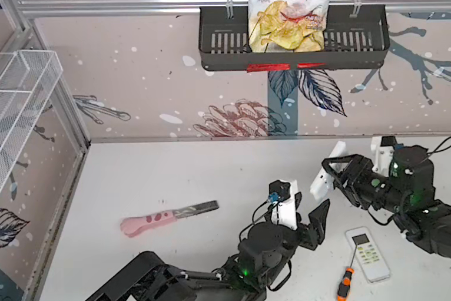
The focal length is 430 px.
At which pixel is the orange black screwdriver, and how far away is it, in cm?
(342, 291), 91.5 cm
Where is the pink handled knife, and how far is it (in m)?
(139, 224), 1.023 m
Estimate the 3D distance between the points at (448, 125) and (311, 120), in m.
0.40
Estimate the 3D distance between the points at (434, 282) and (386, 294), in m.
0.12
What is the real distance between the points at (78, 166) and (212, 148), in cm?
39.0
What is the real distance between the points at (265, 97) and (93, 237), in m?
0.57
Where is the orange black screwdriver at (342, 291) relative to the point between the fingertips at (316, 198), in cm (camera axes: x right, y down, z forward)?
6.3, 20.2, 5.7
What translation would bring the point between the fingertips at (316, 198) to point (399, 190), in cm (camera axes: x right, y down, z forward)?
12.7, -2.1, -12.6
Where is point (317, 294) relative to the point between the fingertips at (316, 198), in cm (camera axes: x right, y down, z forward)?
1.0, 21.3, 7.3
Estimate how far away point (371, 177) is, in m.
0.80
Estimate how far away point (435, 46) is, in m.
1.07
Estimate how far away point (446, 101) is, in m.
1.20
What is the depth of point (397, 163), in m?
0.71
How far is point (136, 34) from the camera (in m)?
1.03
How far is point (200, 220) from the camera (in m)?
1.06
